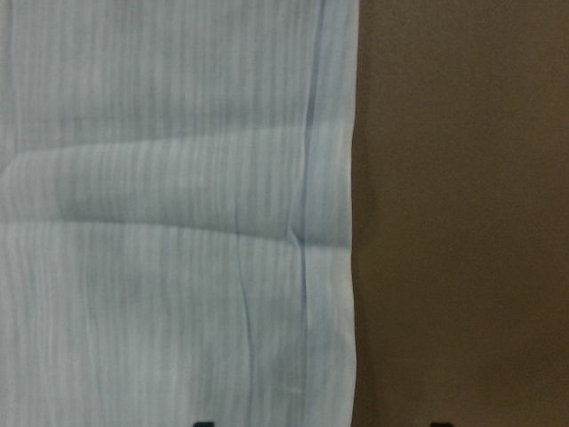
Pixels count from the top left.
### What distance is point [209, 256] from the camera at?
roughly 15.5 centimetres

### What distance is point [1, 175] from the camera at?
roughly 15.3 centimetres

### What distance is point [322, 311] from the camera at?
roughly 15.5 centimetres

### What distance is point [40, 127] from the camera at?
roughly 15.3 centimetres

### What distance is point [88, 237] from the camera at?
roughly 15.5 centimetres

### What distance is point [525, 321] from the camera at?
roughly 15.4 centimetres

